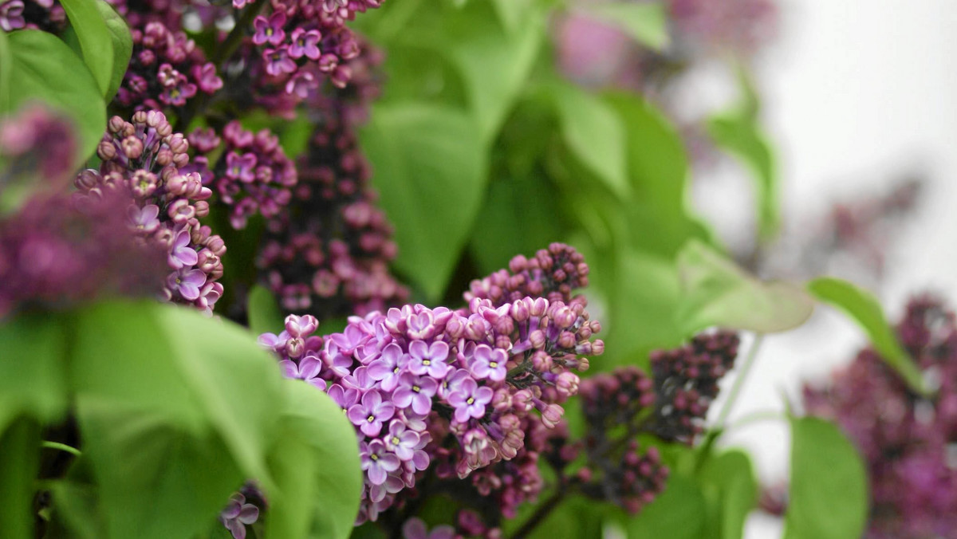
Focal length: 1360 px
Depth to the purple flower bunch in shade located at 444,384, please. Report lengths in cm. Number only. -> 44.2
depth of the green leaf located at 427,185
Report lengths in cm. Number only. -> 65.0
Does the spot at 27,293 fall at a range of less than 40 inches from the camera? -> yes
